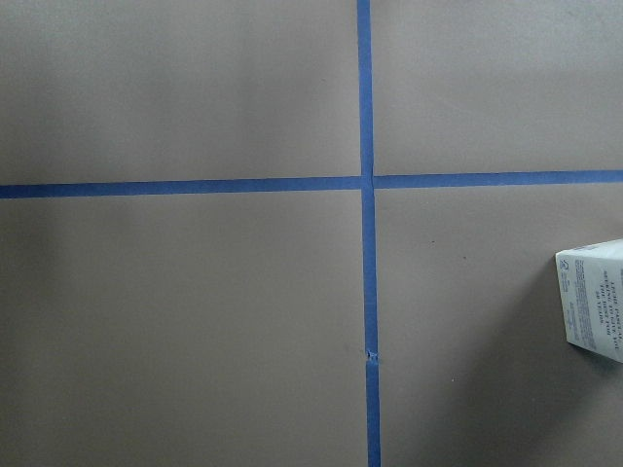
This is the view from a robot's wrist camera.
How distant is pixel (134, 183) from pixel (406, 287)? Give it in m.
0.221 meters

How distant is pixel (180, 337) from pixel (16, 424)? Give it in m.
0.144 meters

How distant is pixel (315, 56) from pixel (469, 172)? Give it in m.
0.146 meters

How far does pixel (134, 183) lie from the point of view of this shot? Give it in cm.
34.2 centimeters

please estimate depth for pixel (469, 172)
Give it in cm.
34.6 centimeters

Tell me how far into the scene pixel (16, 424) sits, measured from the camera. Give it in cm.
34.5 centimeters

